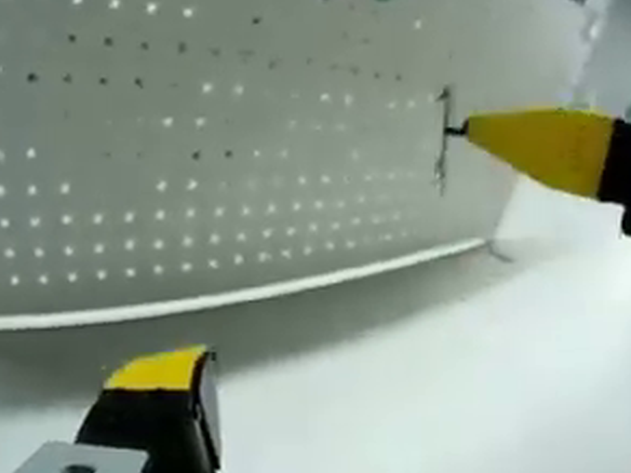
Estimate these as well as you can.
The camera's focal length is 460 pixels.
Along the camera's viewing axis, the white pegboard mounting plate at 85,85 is 26.6 centimeters out.
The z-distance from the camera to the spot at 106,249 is 34.4 centimeters.
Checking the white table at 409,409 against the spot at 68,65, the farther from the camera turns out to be the white table at 409,409.
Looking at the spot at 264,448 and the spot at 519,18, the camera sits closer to the spot at 264,448.
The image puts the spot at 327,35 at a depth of 33.2 centimeters.
